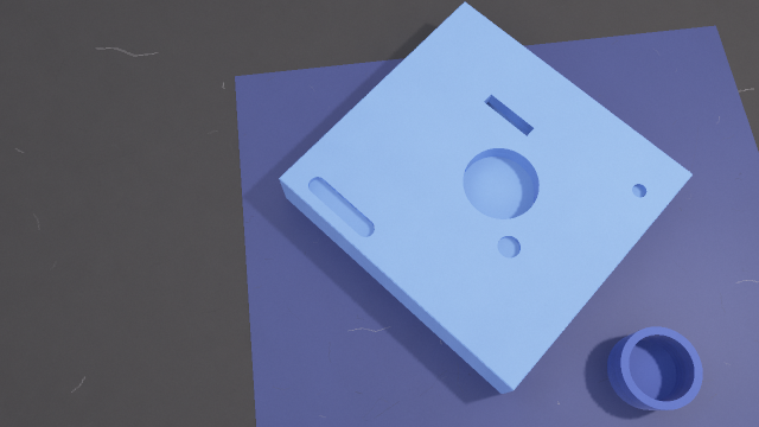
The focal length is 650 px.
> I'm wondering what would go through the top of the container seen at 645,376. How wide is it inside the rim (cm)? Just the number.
3
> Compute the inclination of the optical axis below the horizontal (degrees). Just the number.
71
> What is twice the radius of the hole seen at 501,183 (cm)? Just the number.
4
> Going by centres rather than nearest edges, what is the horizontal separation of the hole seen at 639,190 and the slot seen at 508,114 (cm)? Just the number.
7
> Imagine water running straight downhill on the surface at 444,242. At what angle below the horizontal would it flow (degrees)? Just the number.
0
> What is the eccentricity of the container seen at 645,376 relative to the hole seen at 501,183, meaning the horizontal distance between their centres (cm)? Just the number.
11
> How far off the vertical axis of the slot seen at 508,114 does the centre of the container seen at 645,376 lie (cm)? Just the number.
14
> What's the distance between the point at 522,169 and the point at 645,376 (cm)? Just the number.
11
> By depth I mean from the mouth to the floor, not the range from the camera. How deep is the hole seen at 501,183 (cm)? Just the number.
1
